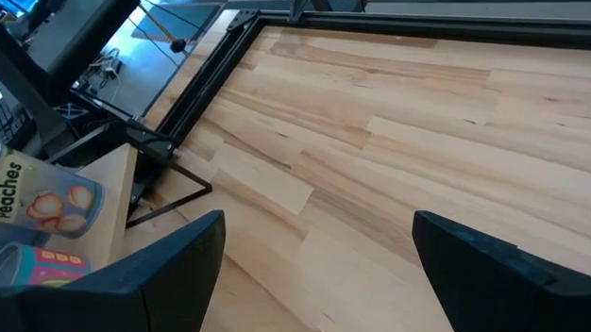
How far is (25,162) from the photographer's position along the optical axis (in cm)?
27.9

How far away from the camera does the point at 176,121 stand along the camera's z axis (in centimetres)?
61.2

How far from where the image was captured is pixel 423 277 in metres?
0.285

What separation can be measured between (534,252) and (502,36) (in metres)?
0.249

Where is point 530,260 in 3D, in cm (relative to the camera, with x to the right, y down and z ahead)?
(5.3, 2.1, 6.8)

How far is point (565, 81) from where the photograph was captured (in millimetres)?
308

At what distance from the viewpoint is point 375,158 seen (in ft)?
1.208

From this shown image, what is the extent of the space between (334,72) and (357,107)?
87 mm

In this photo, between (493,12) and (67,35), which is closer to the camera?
(67,35)

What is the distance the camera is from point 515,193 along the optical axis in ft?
0.926

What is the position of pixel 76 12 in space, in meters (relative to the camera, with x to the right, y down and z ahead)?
(-0.598, -0.420, 0.831)

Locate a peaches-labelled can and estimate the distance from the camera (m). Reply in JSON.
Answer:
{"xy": [38, 201], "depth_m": 0.284}

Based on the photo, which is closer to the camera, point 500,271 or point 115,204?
point 500,271

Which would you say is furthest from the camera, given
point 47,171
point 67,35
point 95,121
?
point 67,35

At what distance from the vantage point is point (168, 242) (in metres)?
0.078

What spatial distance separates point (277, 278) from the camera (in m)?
0.356

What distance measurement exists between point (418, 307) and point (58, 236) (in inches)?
15.55

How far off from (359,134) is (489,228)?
181mm
